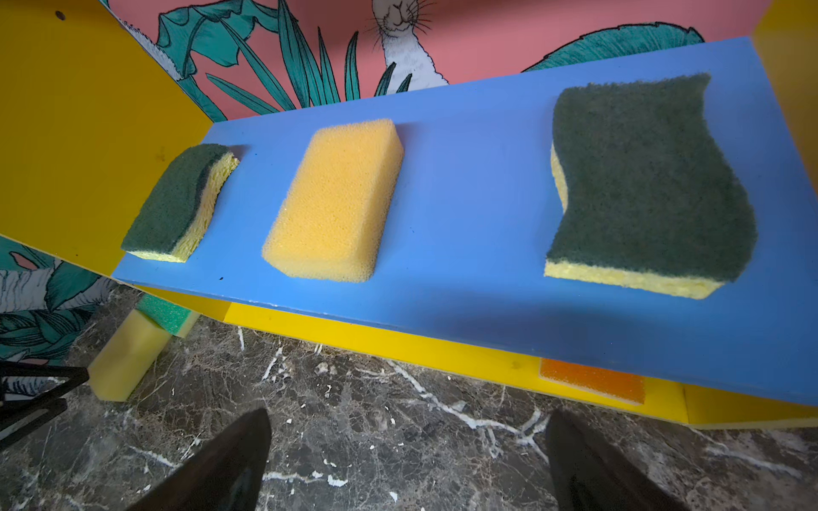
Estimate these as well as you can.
Q1. You're looking through the wrist camera. How would you move to aim straight at the green sponge seen at [657, 226]? I need it in centimetres. No need to be exact. Digits only. Positive means right and up.
A1. (11, 5)

Q2. How much must you move, and which ways, to put your fingers on the blue board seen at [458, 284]? I need it in centimetres. No need to be exact. Digits only. Use signs: + is right and up and forward.
A2. (3, 0, 8)

Q3. What advance is still needed to bring the fingertips level with the yellow sponge seen at [328, 228]? I need it in centimetres. No need to be exact. Digits only.
A3. 11

Q4. Report the distance the orange-yellow sponge seen at [603, 382] lies ahead of the fingertips along the gripper's heading. I need it in centimetres. No need to be exact. Digits only.
A4. 9

Q5. Does the TCP fall short of the green sponge seen at [657, 226] after 4 cm along its heading?
A5. yes

